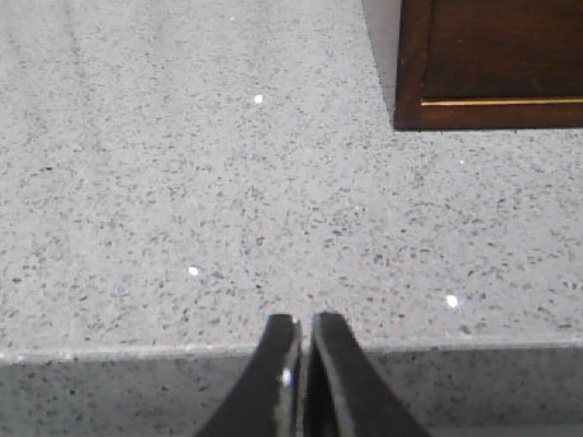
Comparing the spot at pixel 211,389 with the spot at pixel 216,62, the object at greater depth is the spot at pixel 216,62.
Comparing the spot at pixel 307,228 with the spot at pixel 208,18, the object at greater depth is the spot at pixel 208,18.
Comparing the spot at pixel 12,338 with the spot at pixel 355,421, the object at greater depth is the spot at pixel 12,338.
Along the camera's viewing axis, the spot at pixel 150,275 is 8.5 inches out.
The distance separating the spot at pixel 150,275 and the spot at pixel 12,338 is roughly 1.8 inches.
